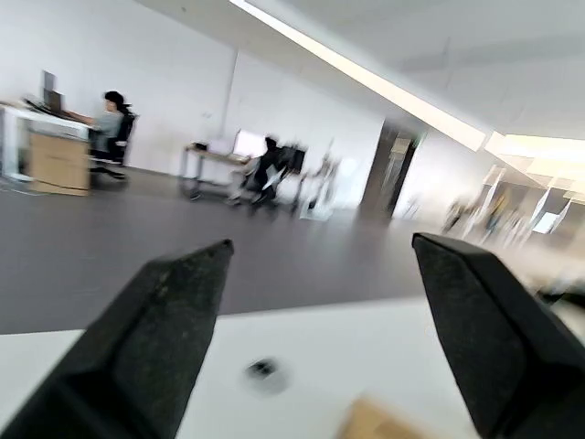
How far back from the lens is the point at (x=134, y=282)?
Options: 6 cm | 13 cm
6 cm
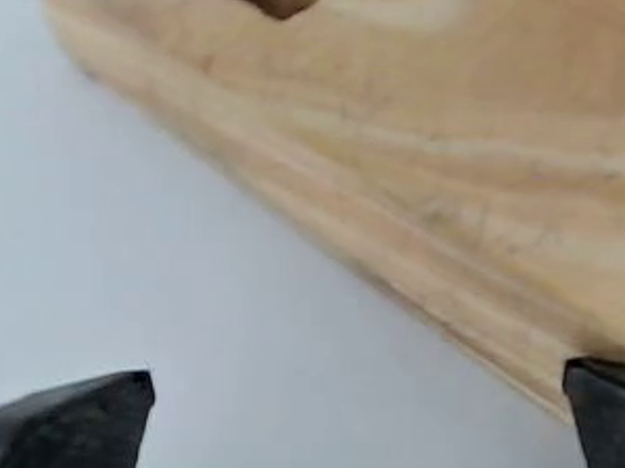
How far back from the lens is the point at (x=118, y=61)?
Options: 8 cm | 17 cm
17 cm
